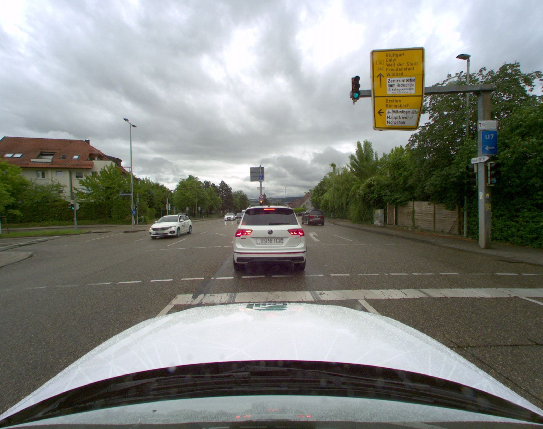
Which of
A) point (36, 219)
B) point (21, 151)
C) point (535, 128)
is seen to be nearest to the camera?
point (535, 128)

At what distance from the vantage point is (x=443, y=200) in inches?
564

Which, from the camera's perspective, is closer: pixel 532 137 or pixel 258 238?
pixel 258 238

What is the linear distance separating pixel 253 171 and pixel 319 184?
17279mm

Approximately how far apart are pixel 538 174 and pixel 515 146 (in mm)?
1221

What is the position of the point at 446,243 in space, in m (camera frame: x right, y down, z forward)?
(7.79, 1.27, 11.47)

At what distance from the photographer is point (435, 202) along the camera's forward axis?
1510 centimetres

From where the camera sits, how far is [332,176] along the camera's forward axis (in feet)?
114

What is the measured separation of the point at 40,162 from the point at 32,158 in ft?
3.51

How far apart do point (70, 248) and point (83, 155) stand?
3632 centimetres

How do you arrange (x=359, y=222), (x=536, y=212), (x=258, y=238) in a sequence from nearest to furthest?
(x=258, y=238) < (x=536, y=212) < (x=359, y=222)

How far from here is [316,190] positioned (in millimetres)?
48920

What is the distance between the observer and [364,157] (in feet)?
78.0

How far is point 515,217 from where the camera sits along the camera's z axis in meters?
10.2

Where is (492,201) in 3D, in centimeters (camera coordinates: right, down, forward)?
(936, -55, 1093)

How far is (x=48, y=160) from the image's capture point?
123 feet

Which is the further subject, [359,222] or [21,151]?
[21,151]

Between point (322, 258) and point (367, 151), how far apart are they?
62.2 ft

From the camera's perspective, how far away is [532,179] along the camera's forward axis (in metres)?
8.67

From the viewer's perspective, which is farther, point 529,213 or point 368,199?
point 368,199

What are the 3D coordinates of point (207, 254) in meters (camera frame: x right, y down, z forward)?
(-2.27, 1.40, 8.76)

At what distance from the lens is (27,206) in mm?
31900

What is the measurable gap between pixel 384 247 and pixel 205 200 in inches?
2420
